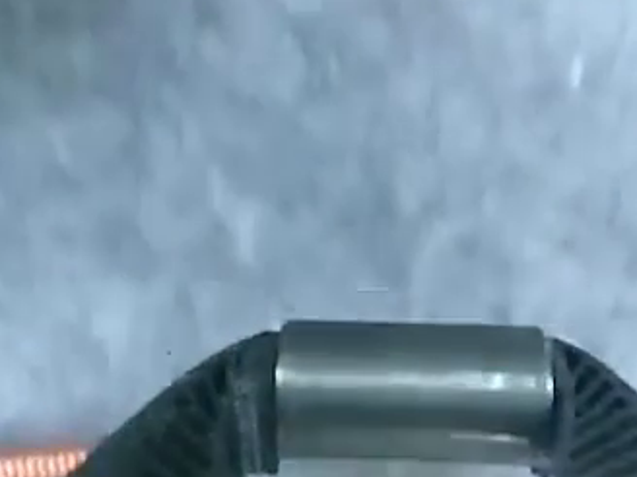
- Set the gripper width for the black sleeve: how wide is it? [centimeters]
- 1.7 cm.
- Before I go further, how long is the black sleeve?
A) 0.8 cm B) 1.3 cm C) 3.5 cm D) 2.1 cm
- C) 3.5 cm
